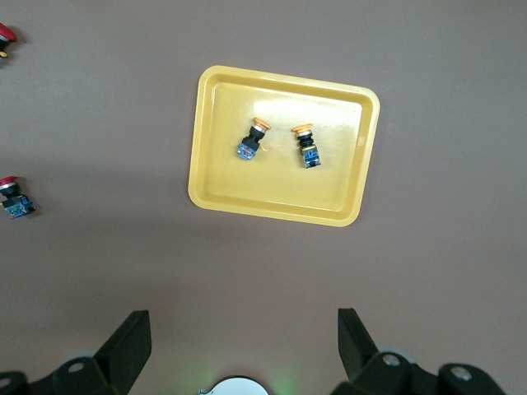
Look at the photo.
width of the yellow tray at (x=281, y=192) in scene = 34 cm
